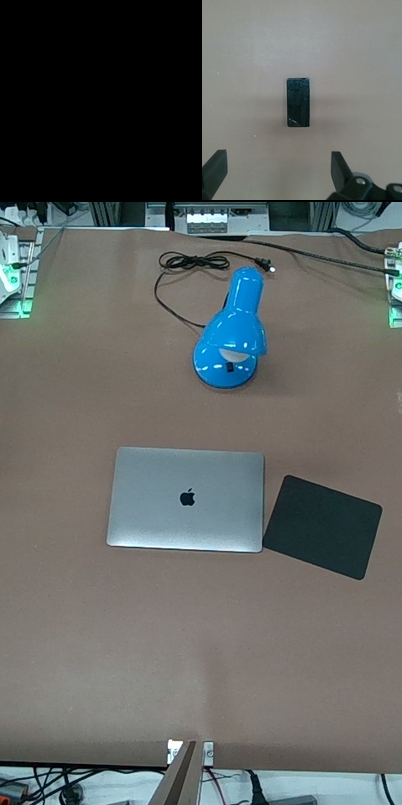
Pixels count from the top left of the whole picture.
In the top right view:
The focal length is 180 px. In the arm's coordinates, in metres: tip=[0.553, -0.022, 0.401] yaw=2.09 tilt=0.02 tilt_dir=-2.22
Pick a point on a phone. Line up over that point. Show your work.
Phone: at (298, 101)
Where the gripper would land: (288, 97)
Error right in the image ≈ 0.030 m
Error up in the image ≈ -0.015 m
Image right, in the arm's axes = (cos(yaw), sin(yaw)) = (cos(2.09), sin(2.09)) = (-0.496, 0.868)
Image up, in the arm's axes = (-sin(yaw), cos(yaw)) = (-0.868, -0.496)
Move = error right * image right + error up * image up = 0.030 * (-0.496, 0.868) + (-0.015) * (-0.868, -0.496) = (-0.002, 0.033) m
Target = tip + move = (0.553, -0.022) + (-0.002, 0.033) = (0.551, 0.011) m
Length of the move = sqrt((-0.002)^2 + 0.033^2) = 0.033 m
Already lined up (within 0.02 m)? 0.033 >= 0.02, so no
